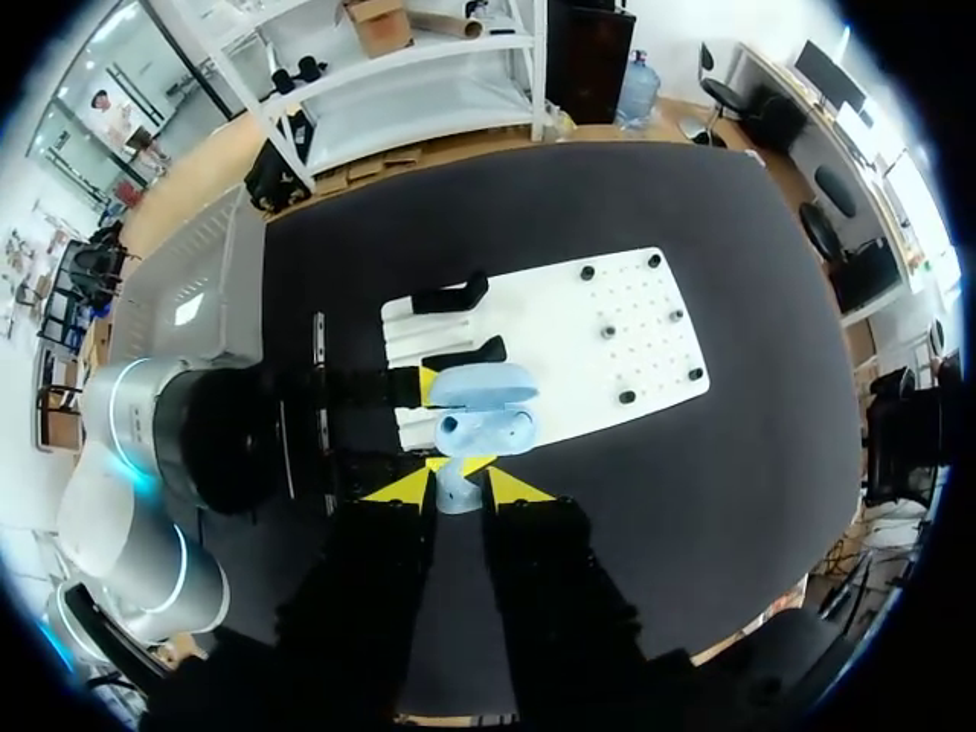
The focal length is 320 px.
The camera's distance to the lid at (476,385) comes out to 13.6 cm.
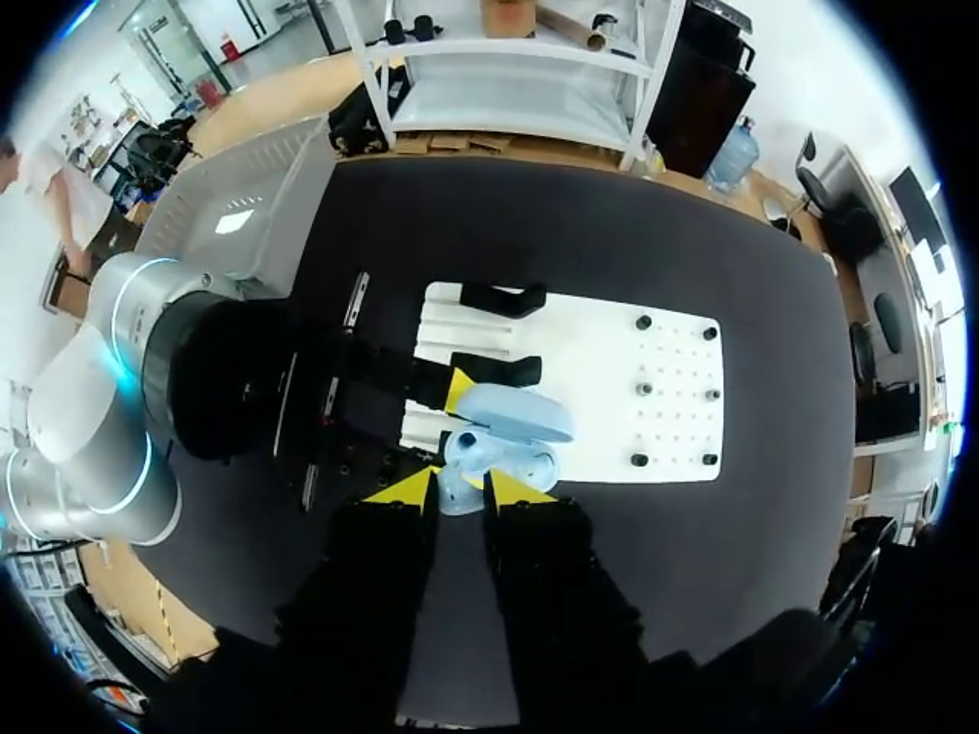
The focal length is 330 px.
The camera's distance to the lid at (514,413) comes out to 12.0 cm.
